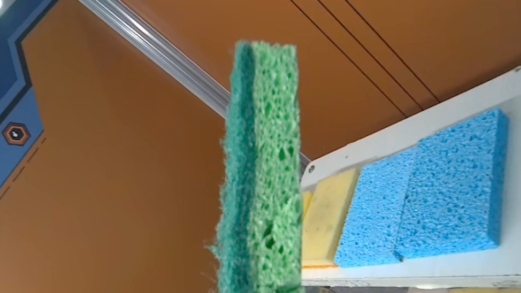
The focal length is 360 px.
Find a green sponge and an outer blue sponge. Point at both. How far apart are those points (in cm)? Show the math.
Green sponge: pixel (257, 248), depth ≈ 8.7 cm
Outer blue sponge: pixel (364, 246), depth ≈ 35.4 cm
Offset across the image ≈ 11.7 cm
Depth offset = 35.4 − 8.7 = 26.7 cm
Total distance = √(offset across the image² + depth offset²) = √(11.7² + 26.7²) = 29.2 cm
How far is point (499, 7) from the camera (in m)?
0.494
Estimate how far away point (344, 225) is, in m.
0.398
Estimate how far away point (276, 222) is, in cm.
8.9
